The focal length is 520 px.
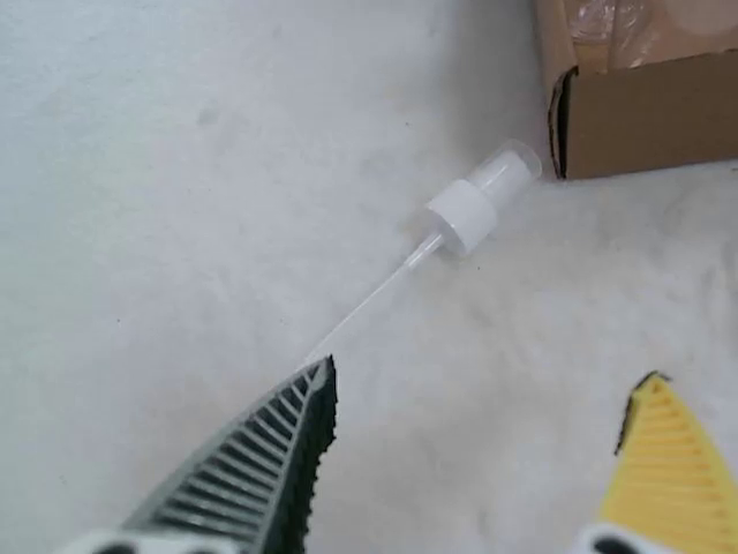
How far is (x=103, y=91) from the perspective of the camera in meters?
0.290

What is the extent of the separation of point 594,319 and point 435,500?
0.076 m

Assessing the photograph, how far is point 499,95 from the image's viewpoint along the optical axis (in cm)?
21.8

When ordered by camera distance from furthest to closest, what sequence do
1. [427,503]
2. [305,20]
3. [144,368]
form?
[305,20]
[144,368]
[427,503]

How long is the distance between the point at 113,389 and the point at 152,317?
3.1cm

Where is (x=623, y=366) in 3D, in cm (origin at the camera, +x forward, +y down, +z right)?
(16.0, 2.7, 7.7)

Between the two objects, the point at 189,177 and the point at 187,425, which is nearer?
the point at 187,425

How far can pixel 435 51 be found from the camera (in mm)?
238

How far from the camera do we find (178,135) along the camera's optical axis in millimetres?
259

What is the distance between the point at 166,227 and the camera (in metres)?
0.234

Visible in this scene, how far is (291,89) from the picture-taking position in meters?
0.252

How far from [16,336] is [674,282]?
262mm

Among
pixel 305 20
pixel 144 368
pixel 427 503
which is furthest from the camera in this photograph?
pixel 305 20

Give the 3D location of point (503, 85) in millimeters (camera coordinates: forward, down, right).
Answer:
(219, -80, 56)

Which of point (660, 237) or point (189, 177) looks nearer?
point (660, 237)

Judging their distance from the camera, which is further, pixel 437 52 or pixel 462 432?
pixel 437 52

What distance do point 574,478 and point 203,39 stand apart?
0.277 meters

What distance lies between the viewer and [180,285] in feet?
0.714

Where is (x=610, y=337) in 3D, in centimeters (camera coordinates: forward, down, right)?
(16.5, 1.9, 7.6)

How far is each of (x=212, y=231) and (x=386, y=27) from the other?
13.0 centimetres

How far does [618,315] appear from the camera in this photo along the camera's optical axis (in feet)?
0.547

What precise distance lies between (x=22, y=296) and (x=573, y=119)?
243mm

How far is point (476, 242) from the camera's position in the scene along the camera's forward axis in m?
0.189
